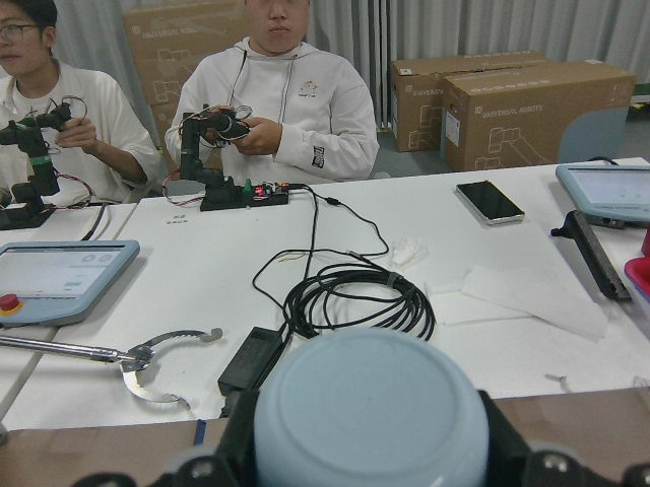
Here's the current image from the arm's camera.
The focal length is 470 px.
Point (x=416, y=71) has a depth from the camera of 2.7 meters.
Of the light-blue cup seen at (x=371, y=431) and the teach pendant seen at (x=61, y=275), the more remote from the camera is the teach pendant.
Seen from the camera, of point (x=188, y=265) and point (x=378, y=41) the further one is point (x=378, y=41).
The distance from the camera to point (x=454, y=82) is 2.5 meters.
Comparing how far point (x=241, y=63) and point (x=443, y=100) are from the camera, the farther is point (x=443, y=100).
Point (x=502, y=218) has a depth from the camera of 0.9 meters.
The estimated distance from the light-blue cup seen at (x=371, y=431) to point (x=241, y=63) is 1.3 meters.
